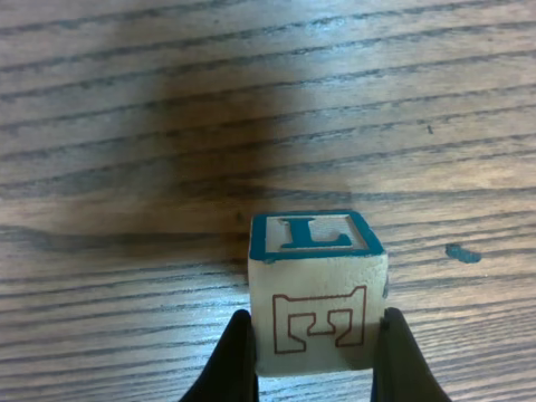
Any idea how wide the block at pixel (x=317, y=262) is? About 0.028 meters
